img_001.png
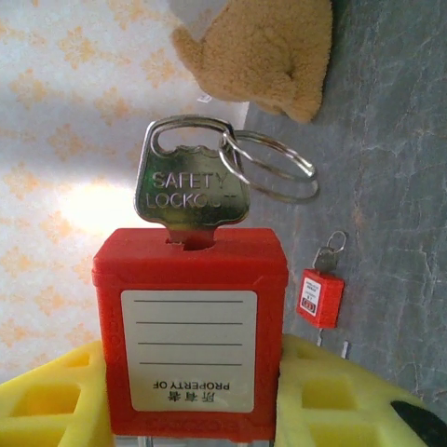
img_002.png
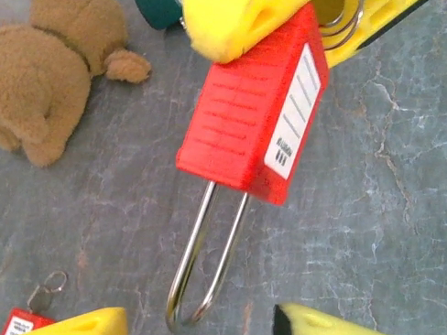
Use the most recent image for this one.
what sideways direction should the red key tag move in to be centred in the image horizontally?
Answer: right
